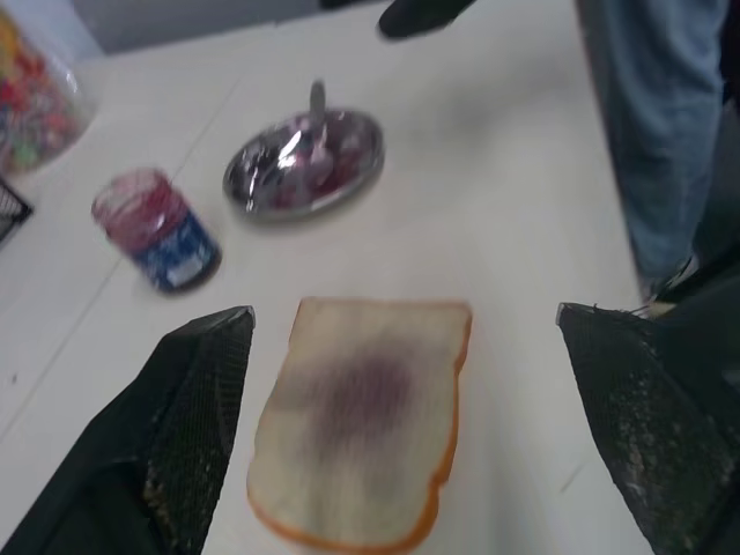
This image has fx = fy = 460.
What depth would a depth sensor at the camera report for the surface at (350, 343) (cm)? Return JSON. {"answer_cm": 26.8}
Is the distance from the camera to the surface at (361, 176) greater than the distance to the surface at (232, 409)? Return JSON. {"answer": true}
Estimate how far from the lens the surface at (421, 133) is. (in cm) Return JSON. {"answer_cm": 40.5}
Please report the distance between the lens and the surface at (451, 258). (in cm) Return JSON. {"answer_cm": 30.6}
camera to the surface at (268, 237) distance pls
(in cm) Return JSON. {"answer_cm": 36.8}
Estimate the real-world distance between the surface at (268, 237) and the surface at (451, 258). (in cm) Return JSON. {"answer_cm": 15.0}
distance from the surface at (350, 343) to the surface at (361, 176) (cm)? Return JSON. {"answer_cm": 14.9}
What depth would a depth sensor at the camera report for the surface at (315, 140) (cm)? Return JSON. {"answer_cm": 41.9}
